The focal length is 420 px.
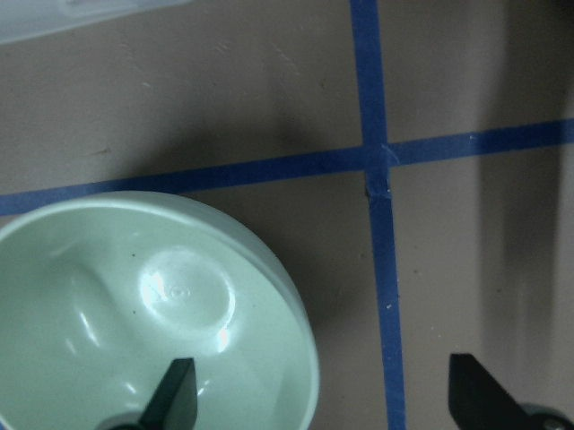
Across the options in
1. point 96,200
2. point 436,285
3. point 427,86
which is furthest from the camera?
point 436,285

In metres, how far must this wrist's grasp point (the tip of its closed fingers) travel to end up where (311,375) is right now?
0.014

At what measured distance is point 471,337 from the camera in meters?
0.202

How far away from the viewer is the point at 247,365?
19.9 cm

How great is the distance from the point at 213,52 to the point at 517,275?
0.164m

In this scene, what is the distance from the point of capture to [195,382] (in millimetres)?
146

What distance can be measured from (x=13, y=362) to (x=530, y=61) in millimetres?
239

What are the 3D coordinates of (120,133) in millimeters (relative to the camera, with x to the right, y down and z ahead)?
(-71, -35, 177)

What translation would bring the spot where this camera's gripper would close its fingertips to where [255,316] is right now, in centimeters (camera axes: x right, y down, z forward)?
(-2.7, -1.1, 3.2)

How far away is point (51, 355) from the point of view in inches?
7.32

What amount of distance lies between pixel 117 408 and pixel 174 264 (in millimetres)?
75

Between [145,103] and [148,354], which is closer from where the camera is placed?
[145,103]

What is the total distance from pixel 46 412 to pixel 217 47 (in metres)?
0.170

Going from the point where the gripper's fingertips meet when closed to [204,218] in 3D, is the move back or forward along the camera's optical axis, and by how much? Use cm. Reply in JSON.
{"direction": "back", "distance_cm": 2.3}

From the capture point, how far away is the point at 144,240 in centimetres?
18.8

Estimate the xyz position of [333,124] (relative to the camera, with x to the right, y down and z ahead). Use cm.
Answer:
(1.8, -3.8, 17.0)

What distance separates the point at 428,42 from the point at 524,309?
0.130m

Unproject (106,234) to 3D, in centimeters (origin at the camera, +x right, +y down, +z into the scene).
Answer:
(-8.1, 0.8, 18.5)

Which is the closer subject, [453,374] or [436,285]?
[453,374]

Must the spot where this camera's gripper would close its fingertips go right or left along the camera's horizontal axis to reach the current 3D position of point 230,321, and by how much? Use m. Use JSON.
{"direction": "left", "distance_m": 0.040}

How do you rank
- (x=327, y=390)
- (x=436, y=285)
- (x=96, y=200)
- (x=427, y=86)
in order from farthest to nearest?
(x=327, y=390)
(x=436, y=285)
(x=427, y=86)
(x=96, y=200)

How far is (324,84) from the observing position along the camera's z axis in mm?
165

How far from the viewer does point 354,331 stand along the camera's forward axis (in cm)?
20.5

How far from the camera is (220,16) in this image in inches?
6.23

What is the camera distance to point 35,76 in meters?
0.171

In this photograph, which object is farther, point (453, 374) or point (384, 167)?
point (384, 167)

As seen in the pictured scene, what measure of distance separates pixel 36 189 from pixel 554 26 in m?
0.224
